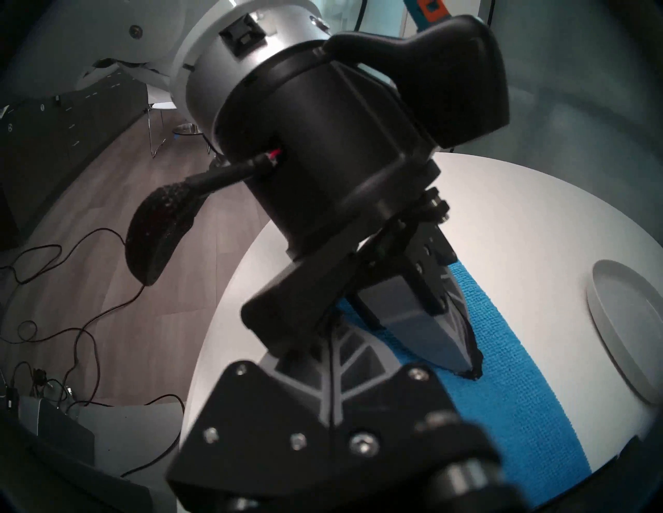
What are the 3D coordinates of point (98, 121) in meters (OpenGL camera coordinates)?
(-2.406, 1.343, -2.137)

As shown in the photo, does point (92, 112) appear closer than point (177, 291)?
No

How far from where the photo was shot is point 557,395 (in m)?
0.121

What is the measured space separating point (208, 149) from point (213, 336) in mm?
2847

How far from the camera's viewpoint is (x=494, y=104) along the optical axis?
0.075 metres

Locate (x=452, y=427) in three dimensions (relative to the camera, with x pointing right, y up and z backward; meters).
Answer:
(0.026, -0.037, -0.046)

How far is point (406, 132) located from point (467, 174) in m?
0.388

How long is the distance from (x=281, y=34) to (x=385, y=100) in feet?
0.158

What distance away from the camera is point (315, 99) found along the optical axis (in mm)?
83

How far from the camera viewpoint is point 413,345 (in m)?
0.117

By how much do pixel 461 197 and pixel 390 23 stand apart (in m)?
1.633

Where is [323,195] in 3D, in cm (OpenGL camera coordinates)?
(-0.2, 1.9, -8.5)

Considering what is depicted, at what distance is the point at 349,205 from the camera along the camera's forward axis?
0.081m

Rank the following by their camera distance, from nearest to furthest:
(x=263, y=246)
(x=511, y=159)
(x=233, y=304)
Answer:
(x=233, y=304) < (x=263, y=246) < (x=511, y=159)

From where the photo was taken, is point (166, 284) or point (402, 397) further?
point (166, 284)

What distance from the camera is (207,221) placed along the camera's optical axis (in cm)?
153.7

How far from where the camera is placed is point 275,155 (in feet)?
0.292

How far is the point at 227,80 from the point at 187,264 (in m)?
1.334

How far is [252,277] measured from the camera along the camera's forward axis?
17.6 cm

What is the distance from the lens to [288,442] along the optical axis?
1.91 inches

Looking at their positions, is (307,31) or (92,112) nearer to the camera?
(307,31)

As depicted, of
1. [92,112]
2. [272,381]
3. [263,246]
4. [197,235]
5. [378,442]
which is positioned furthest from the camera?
[92,112]

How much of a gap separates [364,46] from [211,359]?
0.514ft
